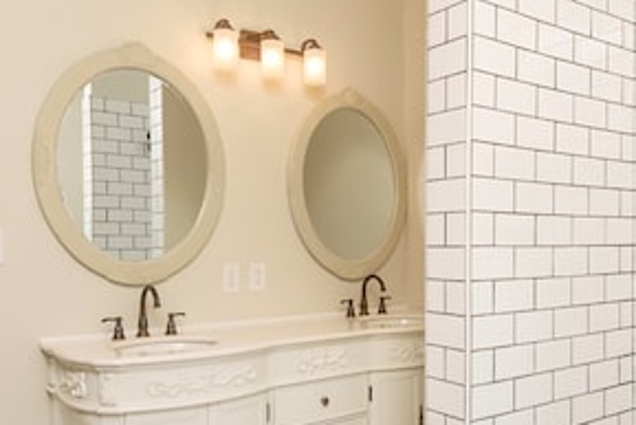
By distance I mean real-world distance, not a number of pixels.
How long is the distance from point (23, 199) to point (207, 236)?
2.35 feet

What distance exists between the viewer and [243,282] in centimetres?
276

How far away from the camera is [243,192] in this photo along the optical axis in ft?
9.13

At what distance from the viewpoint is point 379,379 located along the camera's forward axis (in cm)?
254

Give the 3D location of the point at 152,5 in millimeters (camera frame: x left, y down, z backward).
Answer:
(654, -814, -2591)

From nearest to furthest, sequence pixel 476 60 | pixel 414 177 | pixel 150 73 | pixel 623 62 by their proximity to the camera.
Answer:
pixel 476 60, pixel 623 62, pixel 150 73, pixel 414 177

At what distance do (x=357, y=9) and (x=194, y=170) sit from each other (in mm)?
1239

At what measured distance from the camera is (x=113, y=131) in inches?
97.7

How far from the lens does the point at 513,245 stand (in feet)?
5.93

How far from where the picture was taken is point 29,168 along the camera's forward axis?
2.28 meters

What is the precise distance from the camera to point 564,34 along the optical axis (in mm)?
1966

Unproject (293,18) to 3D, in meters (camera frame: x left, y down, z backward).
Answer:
(0.11, -0.89, -3.00)

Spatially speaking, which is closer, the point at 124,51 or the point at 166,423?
the point at 166,423

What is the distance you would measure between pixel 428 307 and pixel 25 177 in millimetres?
1474

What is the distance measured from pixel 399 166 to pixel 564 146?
1409mm

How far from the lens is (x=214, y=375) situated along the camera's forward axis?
207cm

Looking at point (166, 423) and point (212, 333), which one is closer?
point (166, 423)

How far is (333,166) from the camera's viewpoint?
313 cm

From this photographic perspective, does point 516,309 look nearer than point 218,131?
Yes

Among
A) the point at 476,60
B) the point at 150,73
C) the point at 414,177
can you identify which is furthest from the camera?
the point at 414,177

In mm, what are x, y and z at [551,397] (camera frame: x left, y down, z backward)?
(-702, 559, -1867)

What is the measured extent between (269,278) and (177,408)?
937 millimetres

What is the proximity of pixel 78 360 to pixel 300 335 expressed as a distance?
0.81m
